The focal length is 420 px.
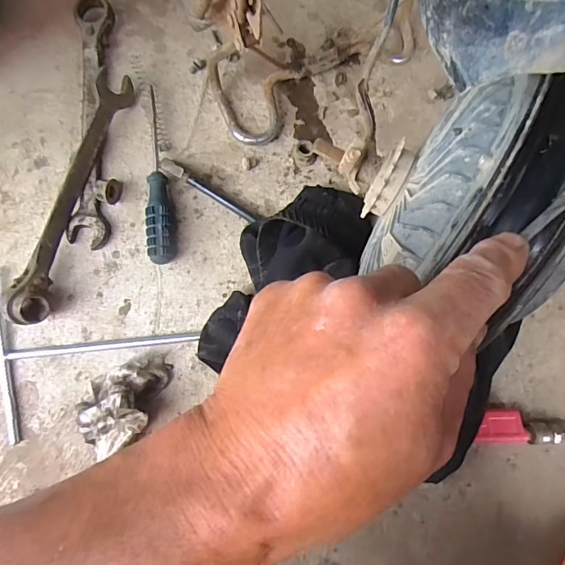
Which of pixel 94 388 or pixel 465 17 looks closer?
pixel 465 17

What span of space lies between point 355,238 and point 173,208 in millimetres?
205

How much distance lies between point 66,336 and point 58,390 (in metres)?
0.06

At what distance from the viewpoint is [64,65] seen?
1.604 ft

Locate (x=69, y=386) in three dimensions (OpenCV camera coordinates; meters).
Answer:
(-0.229, 0.112, 0.456)

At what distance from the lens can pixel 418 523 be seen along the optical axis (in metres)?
0.45

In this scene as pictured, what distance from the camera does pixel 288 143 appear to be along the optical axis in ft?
1.59

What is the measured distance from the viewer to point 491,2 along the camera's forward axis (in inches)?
6.00

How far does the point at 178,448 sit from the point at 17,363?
39.1 centimetres

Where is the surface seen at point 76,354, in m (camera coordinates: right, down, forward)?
(-0.222, 0.077, 0.456)

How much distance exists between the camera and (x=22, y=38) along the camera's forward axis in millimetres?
488

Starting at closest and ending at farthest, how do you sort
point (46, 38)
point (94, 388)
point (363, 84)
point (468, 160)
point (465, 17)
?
1. point (465, 17)
2. point (468, 160)
3. point (363, 84)
4. point (94, 388)
5. point (46, 38)

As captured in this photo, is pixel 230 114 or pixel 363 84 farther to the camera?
pixel 230 114

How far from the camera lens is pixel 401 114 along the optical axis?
496 mm

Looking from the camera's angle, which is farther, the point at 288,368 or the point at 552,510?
the point at 552,510

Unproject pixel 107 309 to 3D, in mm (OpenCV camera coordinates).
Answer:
(-188, 30, 456)

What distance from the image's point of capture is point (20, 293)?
41.6 centimetres

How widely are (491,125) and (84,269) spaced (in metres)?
0.41

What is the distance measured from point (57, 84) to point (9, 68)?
0.06m

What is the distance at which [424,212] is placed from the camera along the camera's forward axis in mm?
257

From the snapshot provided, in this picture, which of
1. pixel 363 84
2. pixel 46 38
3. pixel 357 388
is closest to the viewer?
pixel 357 388

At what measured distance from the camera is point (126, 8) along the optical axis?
502 mm
